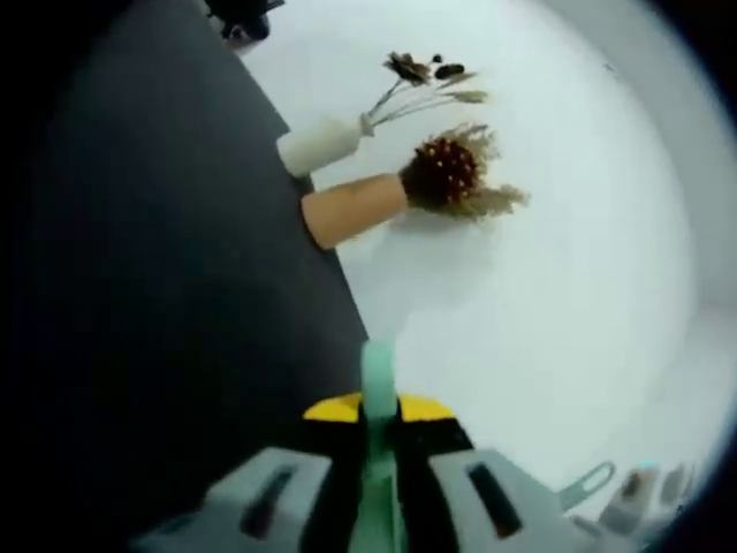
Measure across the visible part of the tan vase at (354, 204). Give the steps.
Physical span ≈ 7.3 cm
Endpoints: (345, 183), (366, 231)
Apparent span = √((366 - 345)² + (231 - 183)²) = 52 px
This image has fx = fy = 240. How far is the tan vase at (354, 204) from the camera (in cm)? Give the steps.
Distance = focal length × physical span / apparent span = 240 × 7.3 / 52 = 33.7 cm
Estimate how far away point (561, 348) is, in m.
0.44
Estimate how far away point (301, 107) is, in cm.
46.7
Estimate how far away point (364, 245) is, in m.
0.46
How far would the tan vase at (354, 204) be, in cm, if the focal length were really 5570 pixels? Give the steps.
Distance = focal length × physical span / apparent span = 5570 × 7.3 / 52 = 781.9 cm
